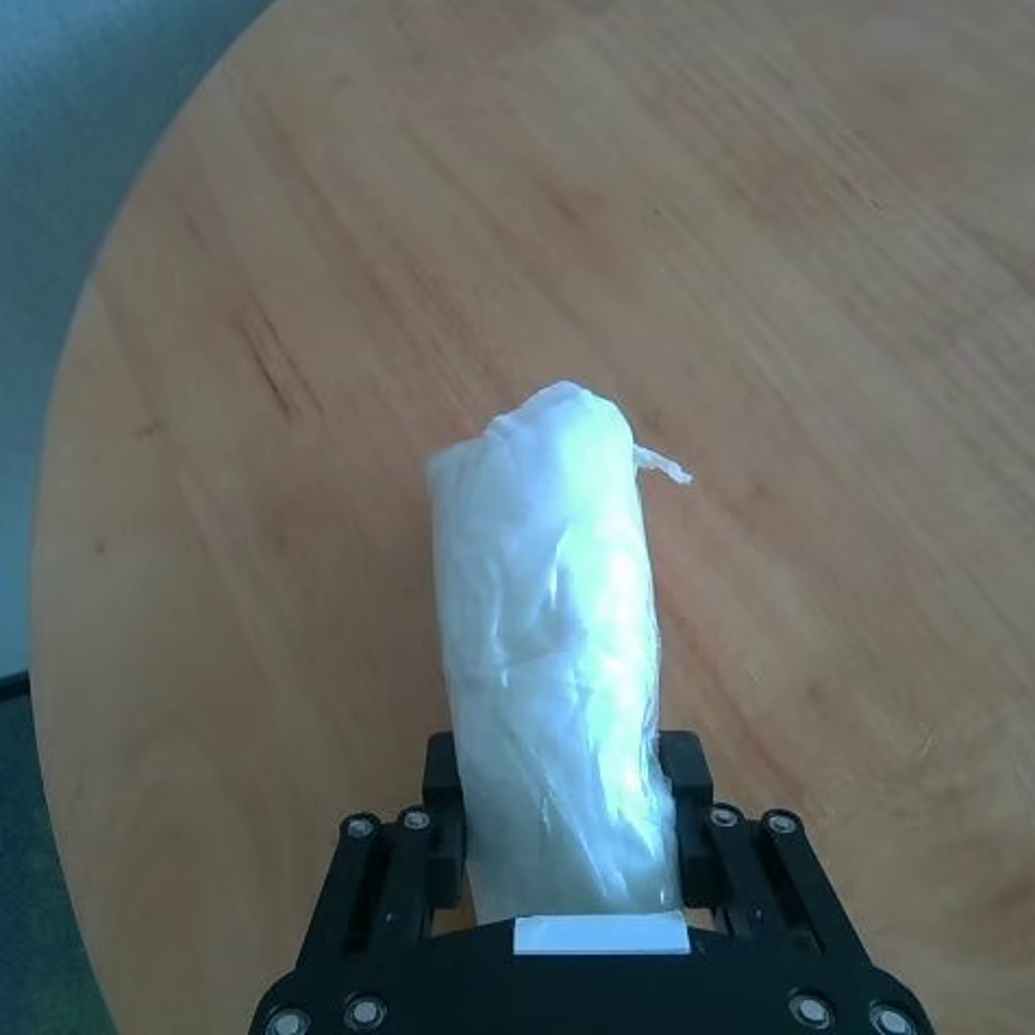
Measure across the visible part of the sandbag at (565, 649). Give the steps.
Actual size ≈ 4.0 cm
Opposite edges: (445, 656), (657, 645)
Size in the image = √((657 - 445)² + (656 - 645)²) = 212 px
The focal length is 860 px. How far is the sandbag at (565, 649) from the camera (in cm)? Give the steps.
Distance = focal length × actual size / size in the image = 860 × 4.0 / 212 = 16.2 cm
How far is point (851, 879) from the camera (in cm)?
17.8
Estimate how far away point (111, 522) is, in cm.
23.0
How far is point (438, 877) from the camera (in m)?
0.138
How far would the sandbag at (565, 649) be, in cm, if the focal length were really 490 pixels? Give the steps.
Distance = focal length × actual size / size in the image = 490 × 4.0 / 212 = 9.2 cm
